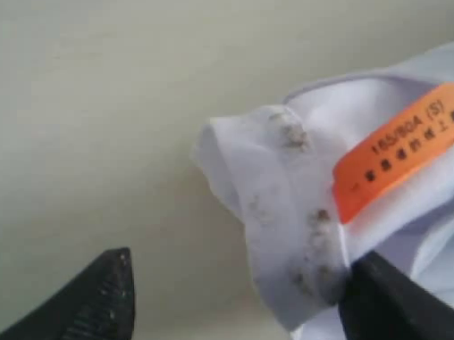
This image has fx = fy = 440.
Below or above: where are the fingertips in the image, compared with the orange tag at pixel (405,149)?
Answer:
below
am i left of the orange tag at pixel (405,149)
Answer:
yep
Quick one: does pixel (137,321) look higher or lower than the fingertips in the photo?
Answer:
lower
